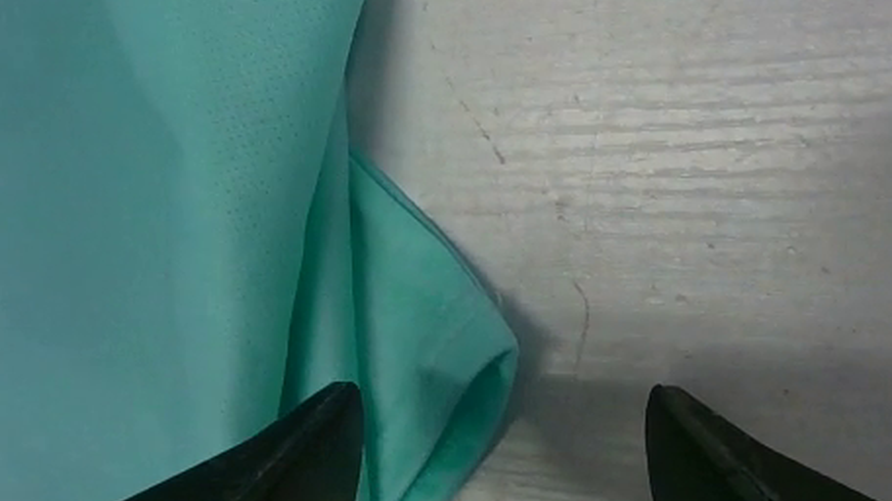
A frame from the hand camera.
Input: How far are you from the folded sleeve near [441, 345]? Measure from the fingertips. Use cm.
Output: 2.1
